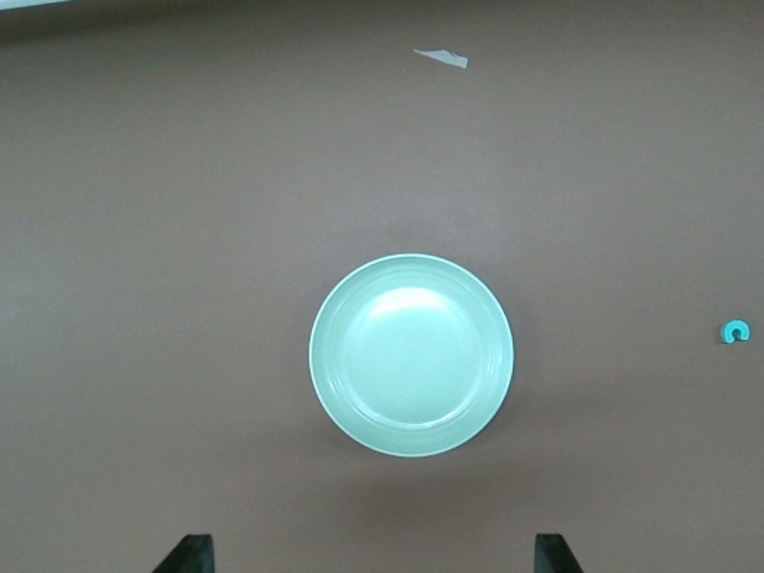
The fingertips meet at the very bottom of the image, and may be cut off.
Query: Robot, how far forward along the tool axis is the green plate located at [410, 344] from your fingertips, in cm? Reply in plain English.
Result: The axial distance from the jaws to the green plate located at [410, 344] is 38.3 cm.
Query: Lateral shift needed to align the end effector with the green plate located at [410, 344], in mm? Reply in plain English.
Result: Measured sideways from the fingers, the position of the green plate located at [410, 344] is 10 mm right.
